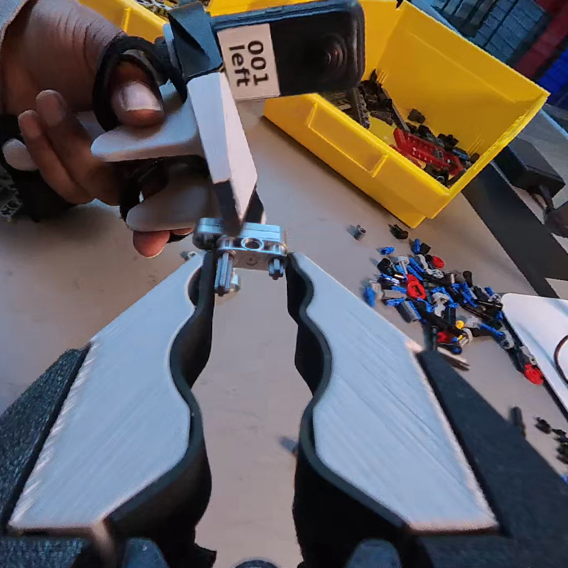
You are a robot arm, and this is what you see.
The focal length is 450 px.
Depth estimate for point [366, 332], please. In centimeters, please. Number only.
10.2
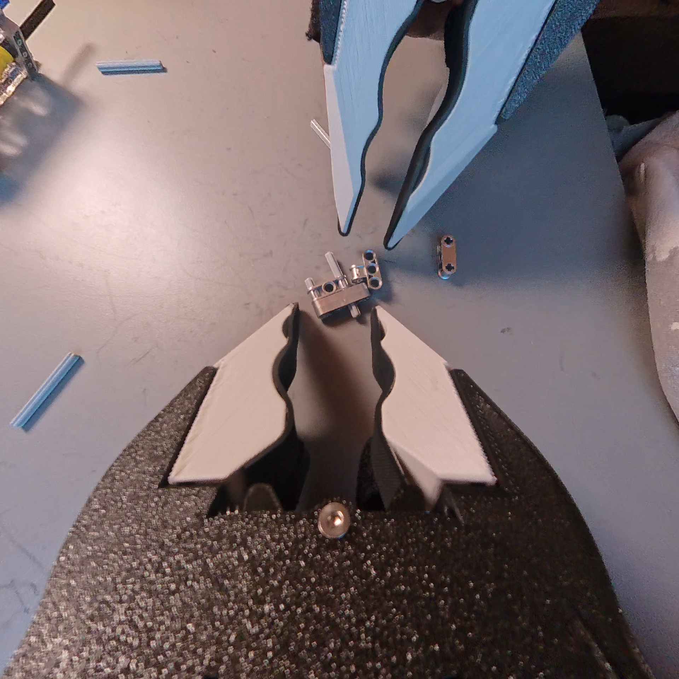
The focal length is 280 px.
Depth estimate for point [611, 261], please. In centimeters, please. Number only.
16.8
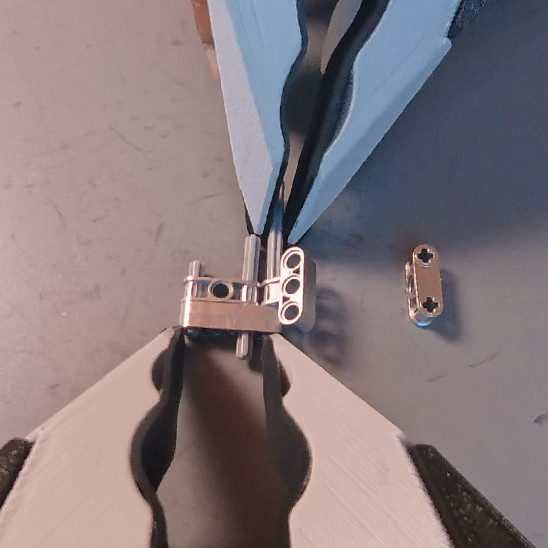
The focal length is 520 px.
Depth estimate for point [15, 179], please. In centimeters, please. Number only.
17.5
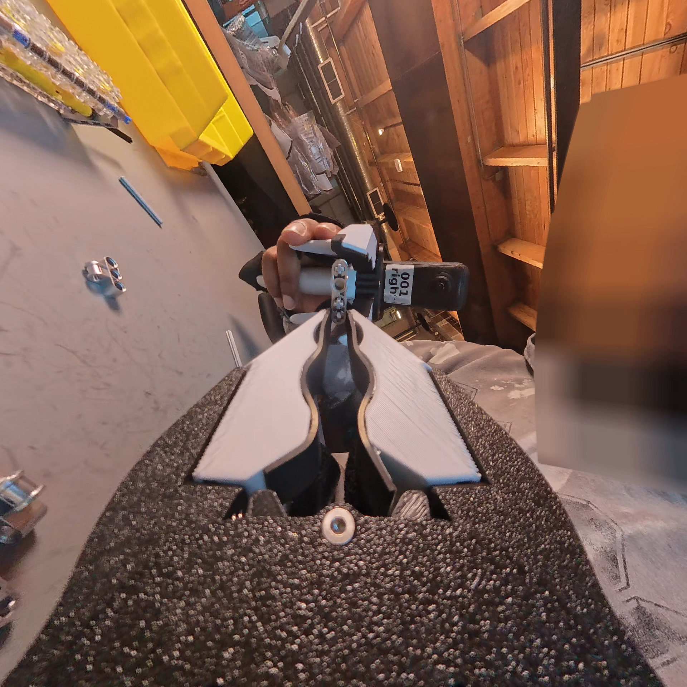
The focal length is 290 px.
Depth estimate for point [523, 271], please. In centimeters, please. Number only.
448.3
